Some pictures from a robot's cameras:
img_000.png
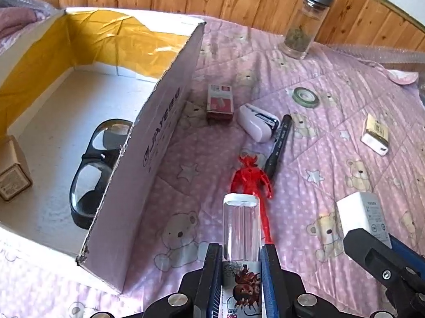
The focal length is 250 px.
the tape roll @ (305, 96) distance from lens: 441 mm
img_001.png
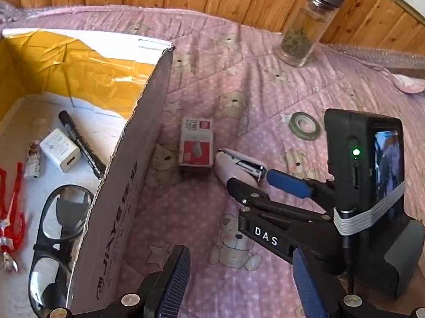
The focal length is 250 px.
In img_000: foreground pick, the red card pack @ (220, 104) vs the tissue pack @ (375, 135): the red card pack
